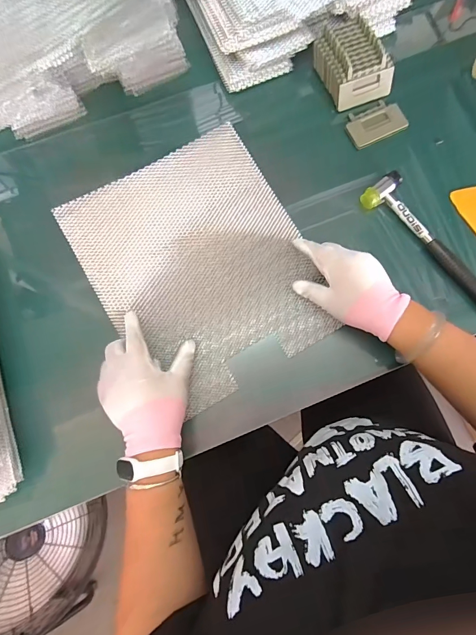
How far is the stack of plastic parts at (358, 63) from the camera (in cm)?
53.0
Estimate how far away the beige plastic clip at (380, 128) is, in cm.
53.5
